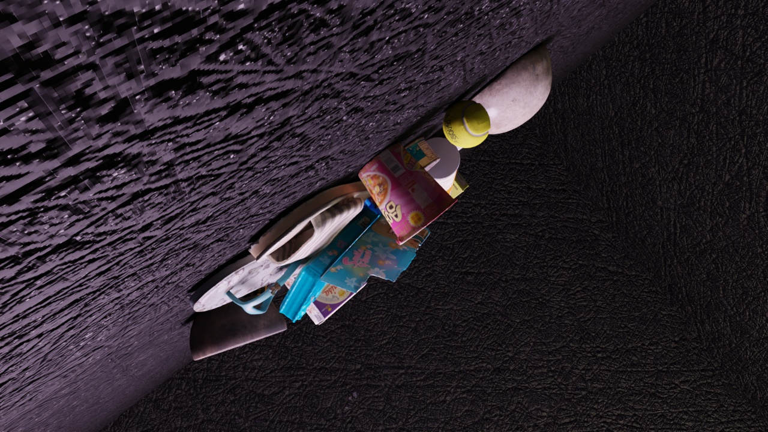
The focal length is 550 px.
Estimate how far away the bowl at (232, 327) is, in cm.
94.3
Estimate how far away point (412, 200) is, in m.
0.675
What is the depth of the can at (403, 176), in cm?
87.1
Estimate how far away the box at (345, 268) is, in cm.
80.6
